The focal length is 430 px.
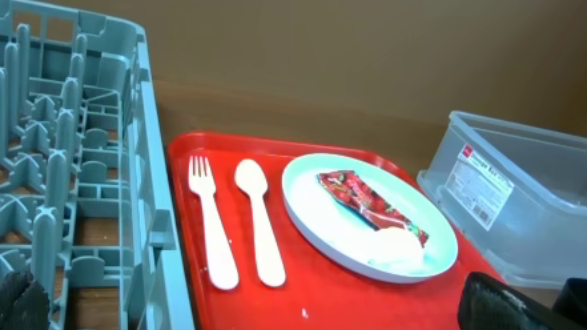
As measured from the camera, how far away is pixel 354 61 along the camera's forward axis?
0.678 meters

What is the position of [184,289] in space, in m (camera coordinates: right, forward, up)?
(-0.047, 0.184, -0.053)

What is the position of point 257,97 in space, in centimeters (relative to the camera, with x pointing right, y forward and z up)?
(-5.5, 63.9, 10.1)

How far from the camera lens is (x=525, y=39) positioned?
75.5cm

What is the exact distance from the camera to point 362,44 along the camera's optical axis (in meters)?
0.664

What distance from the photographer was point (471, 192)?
1.596ft

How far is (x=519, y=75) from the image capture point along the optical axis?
80.2 cm

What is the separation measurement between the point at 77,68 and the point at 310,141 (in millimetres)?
300

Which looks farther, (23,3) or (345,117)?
(345,117)

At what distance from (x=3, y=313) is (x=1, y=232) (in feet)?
0.798

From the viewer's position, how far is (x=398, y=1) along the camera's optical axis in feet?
2.099

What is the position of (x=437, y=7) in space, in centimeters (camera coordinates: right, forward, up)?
(21.8, 66.6, 24.1)

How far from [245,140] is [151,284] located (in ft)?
0.963

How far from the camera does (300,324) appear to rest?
31.6cm

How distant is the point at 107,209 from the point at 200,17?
330 mm

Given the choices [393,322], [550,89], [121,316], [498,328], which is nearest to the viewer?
[498,328]

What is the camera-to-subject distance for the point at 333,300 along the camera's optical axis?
1.142ft

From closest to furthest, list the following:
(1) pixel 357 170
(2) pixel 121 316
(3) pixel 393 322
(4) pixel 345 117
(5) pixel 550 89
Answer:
(2) pixel 121 316 < (3) pixel 393 322 < (1) pixel 357 170 < (4) pixel 345 117 < (5) pixel 550 89

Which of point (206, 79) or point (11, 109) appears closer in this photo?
point (11, 109)

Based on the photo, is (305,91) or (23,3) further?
(305,91)

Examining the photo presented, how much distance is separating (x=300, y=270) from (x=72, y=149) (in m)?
0.215

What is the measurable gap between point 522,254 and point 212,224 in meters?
0.310

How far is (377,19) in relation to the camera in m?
0.646
